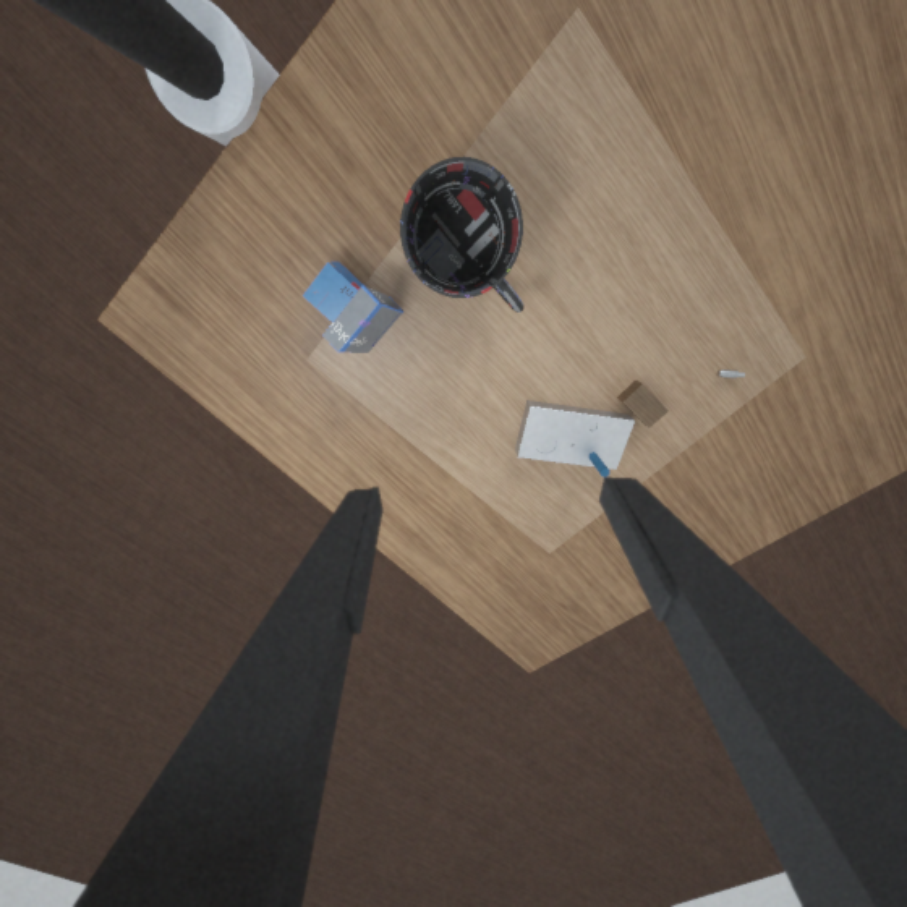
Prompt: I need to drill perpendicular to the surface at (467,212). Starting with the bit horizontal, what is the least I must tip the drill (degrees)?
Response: 90

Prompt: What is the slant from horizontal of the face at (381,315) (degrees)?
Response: 71

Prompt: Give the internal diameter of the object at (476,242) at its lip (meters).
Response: 0.095

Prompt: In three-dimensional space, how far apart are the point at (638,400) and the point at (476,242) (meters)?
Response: 0.262

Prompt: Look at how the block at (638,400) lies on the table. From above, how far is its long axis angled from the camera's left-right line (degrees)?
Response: 41

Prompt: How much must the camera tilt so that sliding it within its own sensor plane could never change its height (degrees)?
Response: 26

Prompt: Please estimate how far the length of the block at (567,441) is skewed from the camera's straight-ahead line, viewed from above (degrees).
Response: 79

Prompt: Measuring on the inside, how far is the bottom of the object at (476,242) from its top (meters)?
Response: 0.099

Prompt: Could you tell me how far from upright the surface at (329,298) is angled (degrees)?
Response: 90

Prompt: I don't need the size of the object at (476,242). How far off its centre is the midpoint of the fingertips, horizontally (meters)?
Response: 0.071

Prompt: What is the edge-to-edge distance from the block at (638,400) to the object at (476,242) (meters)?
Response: 0.179

